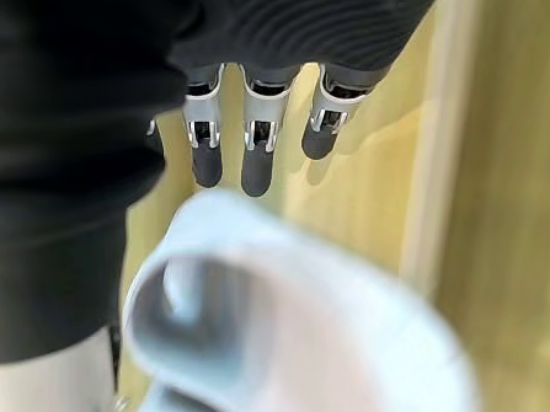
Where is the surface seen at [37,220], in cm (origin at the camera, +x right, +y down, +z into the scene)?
(-2.9, 0.2, 4.3)

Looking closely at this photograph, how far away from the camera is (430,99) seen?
0.129 metres

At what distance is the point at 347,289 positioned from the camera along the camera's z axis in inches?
6.39

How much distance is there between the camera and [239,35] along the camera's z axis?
0.215 feet

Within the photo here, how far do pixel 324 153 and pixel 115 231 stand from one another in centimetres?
10.2

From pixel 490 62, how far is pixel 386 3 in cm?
11.6

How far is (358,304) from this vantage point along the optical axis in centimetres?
15.7

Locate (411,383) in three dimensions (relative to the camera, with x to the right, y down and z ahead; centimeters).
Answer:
(4.8, 6.4, 14.1)

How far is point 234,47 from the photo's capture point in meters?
0.069

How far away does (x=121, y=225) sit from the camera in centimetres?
5.6

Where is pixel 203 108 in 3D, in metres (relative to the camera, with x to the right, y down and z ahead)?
(-0.024, -0.032, 0.120)

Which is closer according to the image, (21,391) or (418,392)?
(21,391)

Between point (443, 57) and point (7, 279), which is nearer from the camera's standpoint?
point (7, 279)

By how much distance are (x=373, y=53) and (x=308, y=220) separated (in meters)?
0.111

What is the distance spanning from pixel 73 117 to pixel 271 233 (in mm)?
150

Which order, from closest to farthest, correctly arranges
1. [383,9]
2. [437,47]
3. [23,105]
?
[23,105], [383,9], [437,47]

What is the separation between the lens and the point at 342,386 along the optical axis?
0.501 feet

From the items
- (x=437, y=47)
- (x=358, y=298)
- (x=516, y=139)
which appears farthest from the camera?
(x=516, y=139)

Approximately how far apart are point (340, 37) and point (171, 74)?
35 millimetres

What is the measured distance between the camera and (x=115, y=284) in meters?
0.060

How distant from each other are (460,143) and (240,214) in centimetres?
10.8

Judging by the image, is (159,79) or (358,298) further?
(358,298)

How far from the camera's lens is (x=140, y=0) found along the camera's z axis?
0.044 metres
